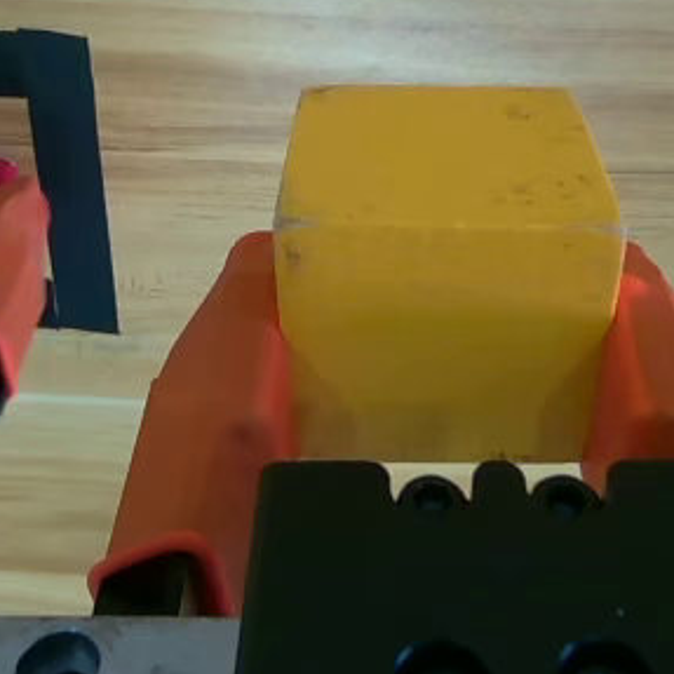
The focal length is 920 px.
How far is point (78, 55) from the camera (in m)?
0.260
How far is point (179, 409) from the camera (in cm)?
10.4
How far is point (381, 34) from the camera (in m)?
0.255
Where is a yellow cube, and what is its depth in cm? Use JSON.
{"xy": [449, 236], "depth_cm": 11.2}
